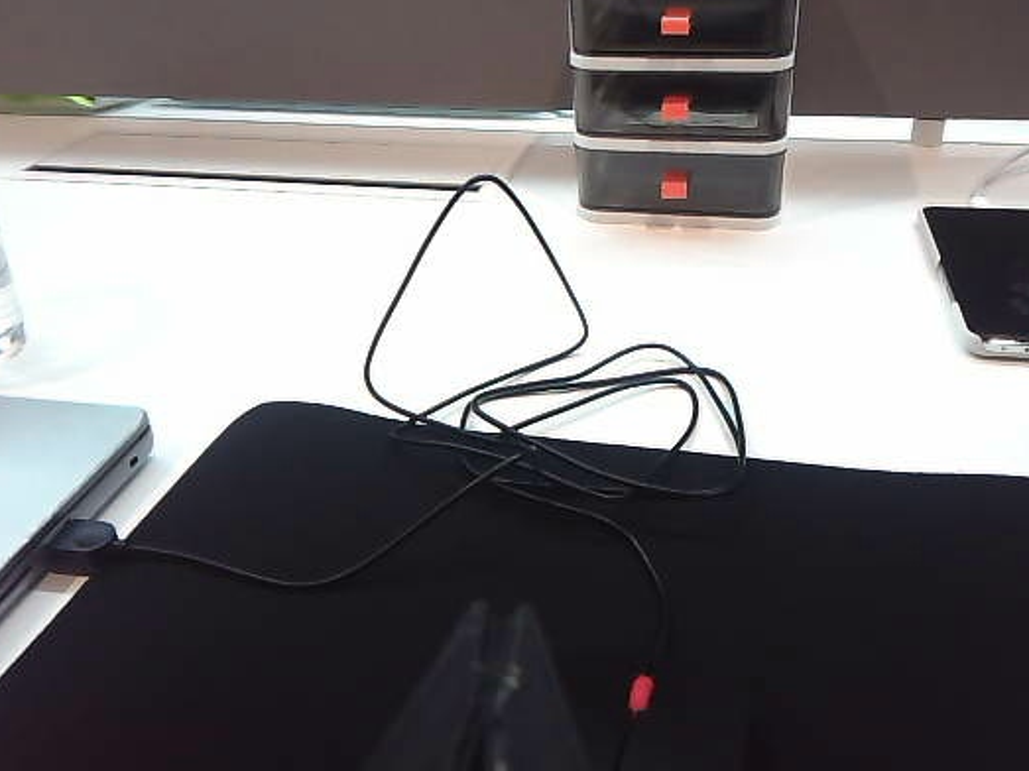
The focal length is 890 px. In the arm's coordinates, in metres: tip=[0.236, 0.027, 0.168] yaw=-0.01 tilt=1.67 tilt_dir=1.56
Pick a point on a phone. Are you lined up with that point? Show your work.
Phone: pixel (1028, 286)
Spot straight below the gripper: below the picture
Offset right in the picture ≈ 0.224 m
Offset up in the picture ≈ 0.347 m
Picture right, in the arm's axes = (cos(yaw), sin(yaw)) = (cos(-0.01), sin(-0.01)) = (1.000, -0.010)
Picture up, in the arm's axes = (-sin(yaw), cos(yaw)) = (0.010, 1.000)
Move = offset right · picture right + offset up · picture up = 0.224 · (1.000, -0.010) + 0.347 · (0.010, 1.000) = (0.227, 0.345) m
Target = tip + move = (0.236, 0.027) + (0.227, 0.345) = (0.463, 0.372) m
Distance to move = √(0.227² + 0.345²) = 0.413 m
Lined up (within 0.02 m)? 0.413 ≥ 0.02, so no
